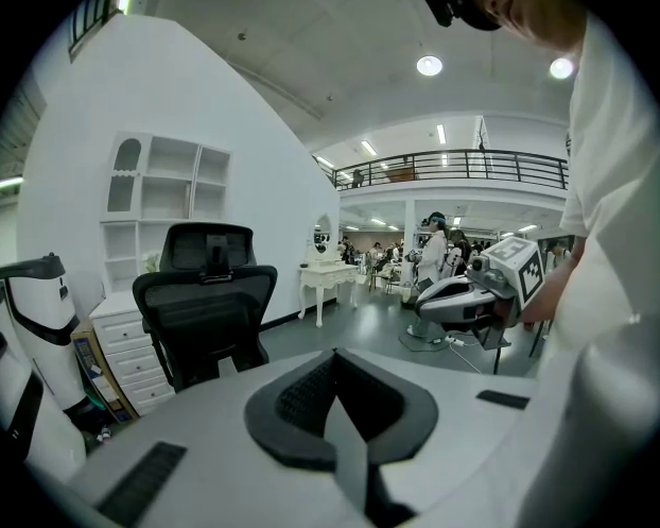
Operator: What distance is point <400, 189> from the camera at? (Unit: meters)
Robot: about 3.569 meters
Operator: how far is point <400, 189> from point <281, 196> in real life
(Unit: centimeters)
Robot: about 314.9 centimeters
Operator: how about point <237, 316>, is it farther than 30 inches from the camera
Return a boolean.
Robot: false
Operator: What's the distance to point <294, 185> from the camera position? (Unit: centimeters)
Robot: about 183.7 centimeters
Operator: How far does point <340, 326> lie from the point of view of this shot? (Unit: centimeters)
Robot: about 199.9 centimeters
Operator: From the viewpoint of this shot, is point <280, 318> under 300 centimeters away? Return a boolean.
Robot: true
